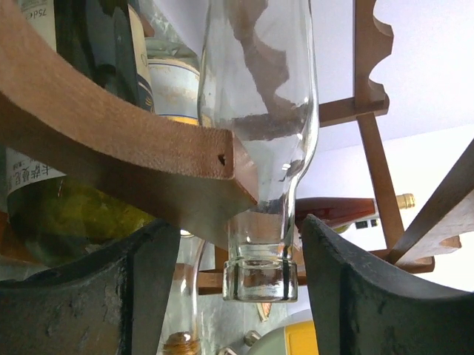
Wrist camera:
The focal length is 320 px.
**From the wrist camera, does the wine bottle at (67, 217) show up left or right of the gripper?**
left

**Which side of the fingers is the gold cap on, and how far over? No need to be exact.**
right: 24 cm

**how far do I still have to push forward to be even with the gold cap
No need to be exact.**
21 cm

